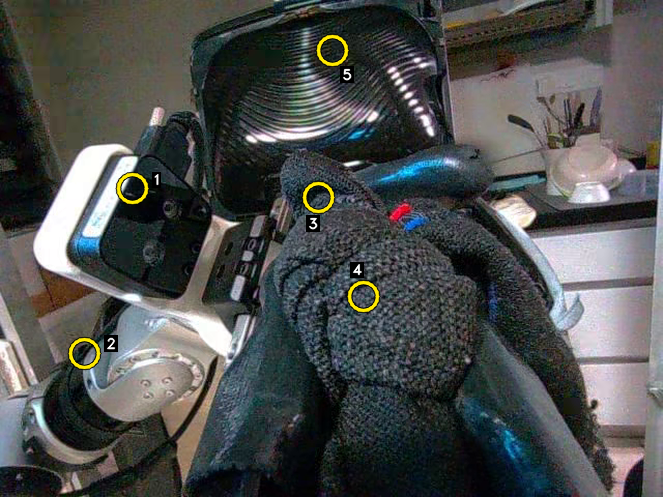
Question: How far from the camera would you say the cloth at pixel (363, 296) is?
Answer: 6.0 cm

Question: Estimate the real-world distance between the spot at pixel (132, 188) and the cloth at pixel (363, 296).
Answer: 10.3 cm

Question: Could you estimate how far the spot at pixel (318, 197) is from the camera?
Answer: 8.9 cm

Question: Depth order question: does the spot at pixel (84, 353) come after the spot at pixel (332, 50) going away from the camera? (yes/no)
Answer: No

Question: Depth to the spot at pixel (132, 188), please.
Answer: 13.4 cm

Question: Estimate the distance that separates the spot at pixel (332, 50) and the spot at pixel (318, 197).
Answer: 69.8 cm

